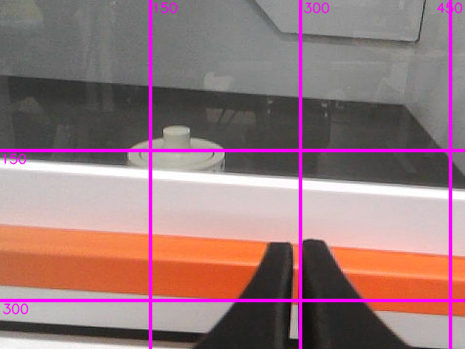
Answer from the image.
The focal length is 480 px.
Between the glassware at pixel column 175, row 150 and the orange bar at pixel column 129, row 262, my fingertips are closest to the orange bar.
